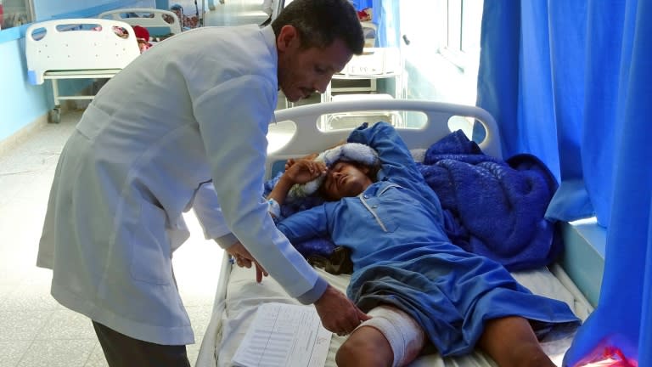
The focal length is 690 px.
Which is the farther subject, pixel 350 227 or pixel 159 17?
pixel 159 17

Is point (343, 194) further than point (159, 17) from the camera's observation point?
No

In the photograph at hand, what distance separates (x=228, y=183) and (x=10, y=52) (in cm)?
461

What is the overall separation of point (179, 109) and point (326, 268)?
3.21 ft

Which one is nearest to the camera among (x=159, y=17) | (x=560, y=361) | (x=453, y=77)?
(x=560, y=361)

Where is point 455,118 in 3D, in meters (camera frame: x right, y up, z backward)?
(0.67, 0.34, -3.55)

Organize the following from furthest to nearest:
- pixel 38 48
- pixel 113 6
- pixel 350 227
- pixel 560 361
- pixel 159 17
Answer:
pixel 113 6 → pixel 159 17 → pixel 38 48 → pixel 350 227 → pixel 560 361

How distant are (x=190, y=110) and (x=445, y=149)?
143 cm

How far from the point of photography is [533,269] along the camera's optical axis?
206 centimetres

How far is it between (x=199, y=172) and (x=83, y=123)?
0.25 meters

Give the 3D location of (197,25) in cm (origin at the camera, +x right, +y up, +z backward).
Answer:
(-168, 206, -898)

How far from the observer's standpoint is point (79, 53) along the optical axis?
5.38 m

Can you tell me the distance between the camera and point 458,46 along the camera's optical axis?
431cm

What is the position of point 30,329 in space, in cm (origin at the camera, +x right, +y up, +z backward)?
(-108, -53, -252)

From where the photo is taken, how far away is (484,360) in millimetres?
1582

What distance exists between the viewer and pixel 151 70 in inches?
50.6

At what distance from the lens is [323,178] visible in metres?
2.33

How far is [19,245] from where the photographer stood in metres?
3.24

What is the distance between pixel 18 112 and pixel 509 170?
4.13m

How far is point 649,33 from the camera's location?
1.14m

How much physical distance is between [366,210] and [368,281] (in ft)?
1.25

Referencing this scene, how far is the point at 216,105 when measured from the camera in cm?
116
